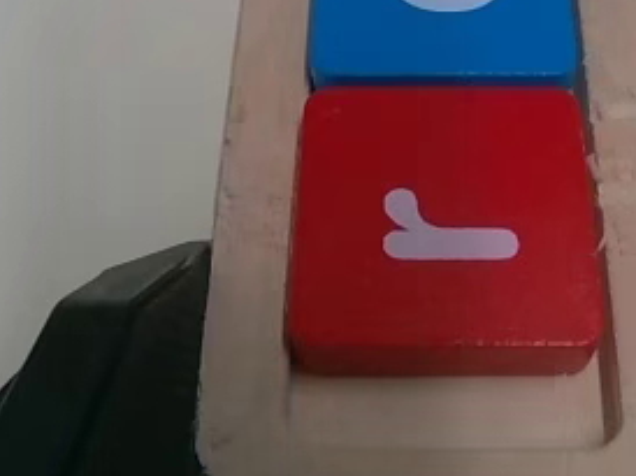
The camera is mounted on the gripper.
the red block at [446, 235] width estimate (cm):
3.0
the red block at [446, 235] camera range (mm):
92
